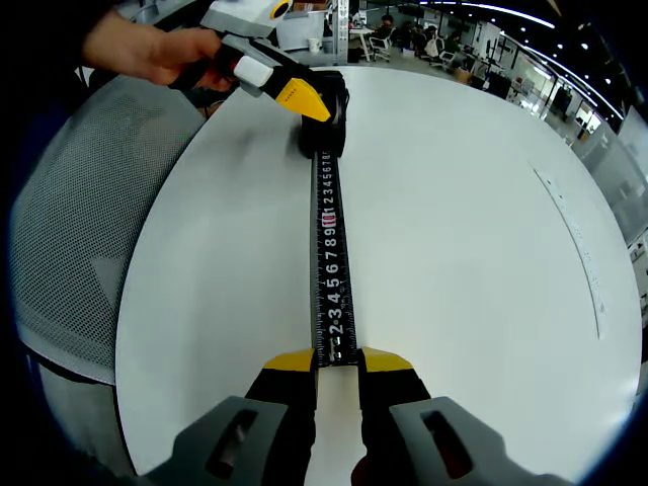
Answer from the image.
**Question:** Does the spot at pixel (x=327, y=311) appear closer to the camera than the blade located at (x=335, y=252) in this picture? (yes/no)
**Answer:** Yes.

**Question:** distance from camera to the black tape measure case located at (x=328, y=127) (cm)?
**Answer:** I'd say 18.2 cm.

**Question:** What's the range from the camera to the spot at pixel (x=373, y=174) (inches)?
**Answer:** I'd estimate 8.0 in.

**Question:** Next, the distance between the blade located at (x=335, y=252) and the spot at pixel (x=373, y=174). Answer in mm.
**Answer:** About 102 mm.

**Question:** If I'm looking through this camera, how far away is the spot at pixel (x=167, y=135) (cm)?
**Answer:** Depth: 23.5 cm.

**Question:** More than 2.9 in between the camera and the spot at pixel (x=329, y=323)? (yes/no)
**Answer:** Yes.

